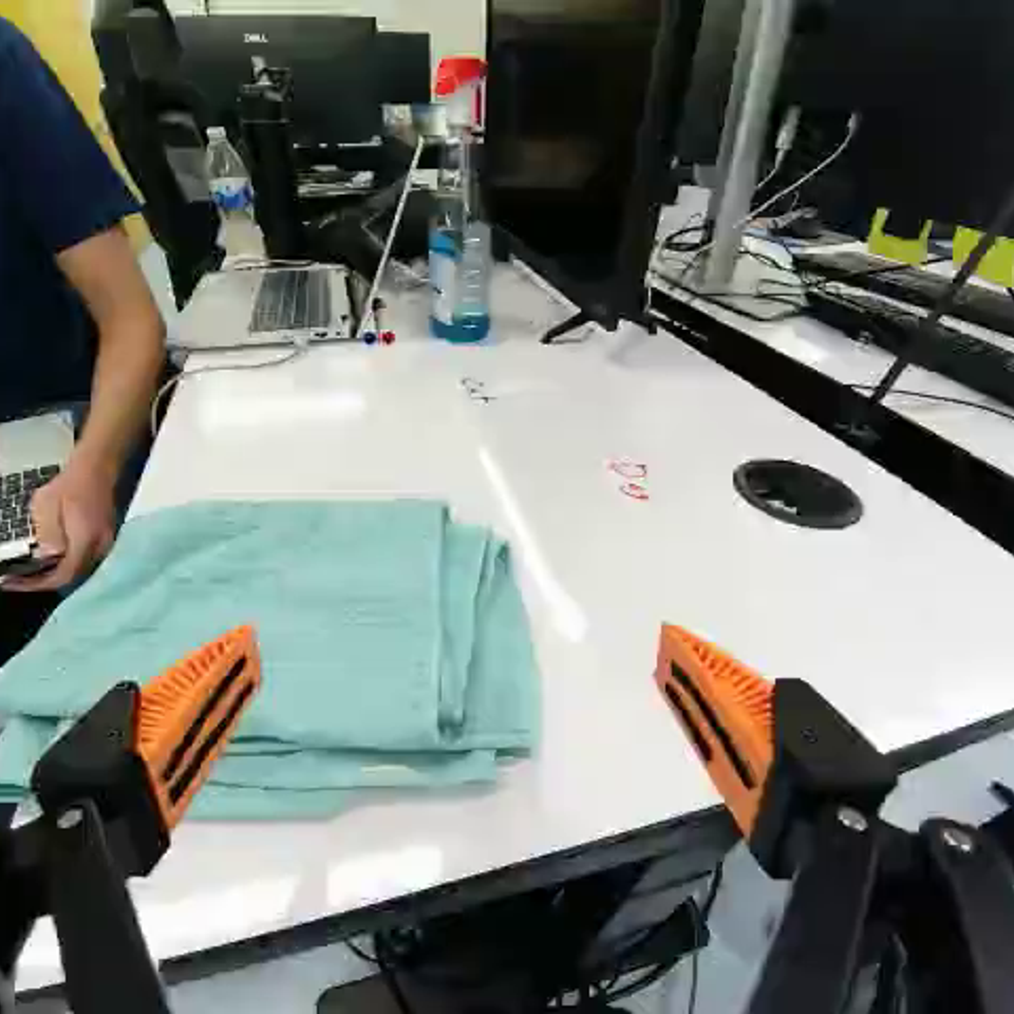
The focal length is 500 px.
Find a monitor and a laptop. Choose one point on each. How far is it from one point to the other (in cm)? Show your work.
Monitor: at (586, 89), depth ~ 51.8 cm
Laptop: at (243, 307), depth ~ 68.2 cm
Gap across the image ~ 45.1 cm
Depth gap = 68.2 - 51.8 = 16.4 cm
Distance = sqrt(gap across the image**2 + depth gap**2) = sqrt(45.1**2 + 16.4**2) = 48.0 cm
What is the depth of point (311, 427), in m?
0.459
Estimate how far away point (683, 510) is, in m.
0.368
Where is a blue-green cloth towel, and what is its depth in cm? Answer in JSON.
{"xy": [379, 603], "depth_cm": 28.4}
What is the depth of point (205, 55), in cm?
136.6
